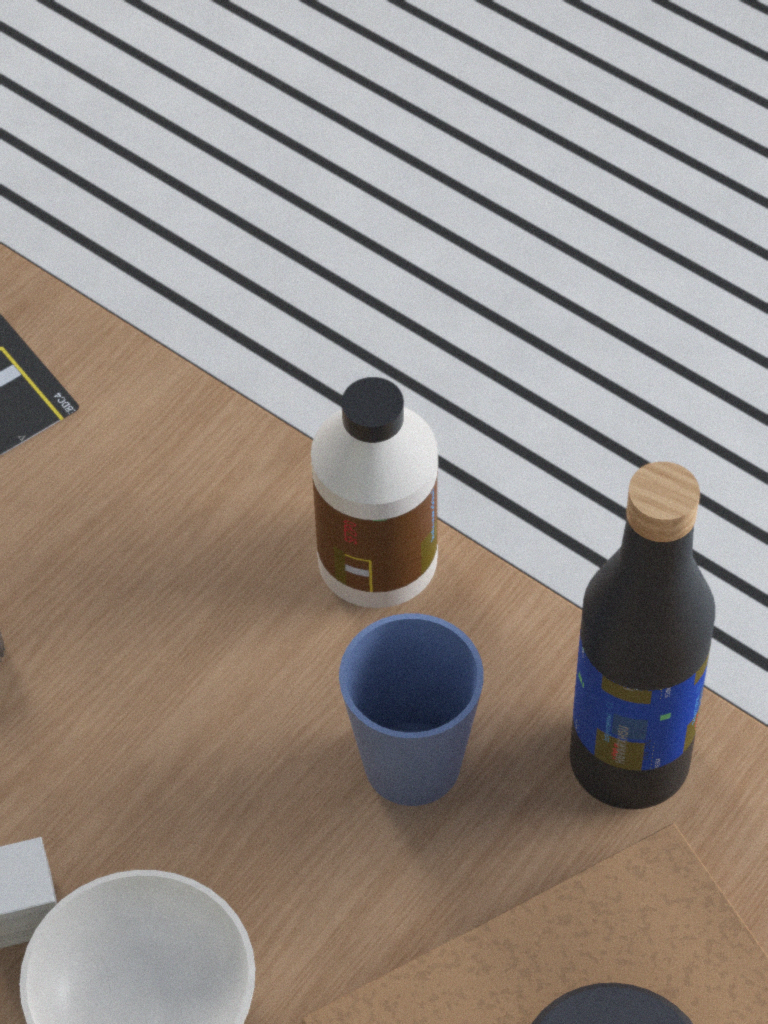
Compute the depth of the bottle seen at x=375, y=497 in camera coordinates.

4.1 ft.

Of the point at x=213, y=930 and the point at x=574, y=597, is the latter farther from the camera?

Yes.

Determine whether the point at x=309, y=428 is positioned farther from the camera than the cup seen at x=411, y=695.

Yes.

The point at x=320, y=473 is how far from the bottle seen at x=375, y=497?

0.1 ft.

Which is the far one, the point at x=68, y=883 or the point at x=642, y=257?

The point at x=642, y=257.

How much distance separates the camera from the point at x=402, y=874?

4.1 ft.

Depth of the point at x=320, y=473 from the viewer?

4.2 ft.

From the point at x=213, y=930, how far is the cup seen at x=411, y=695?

0.5 ft.

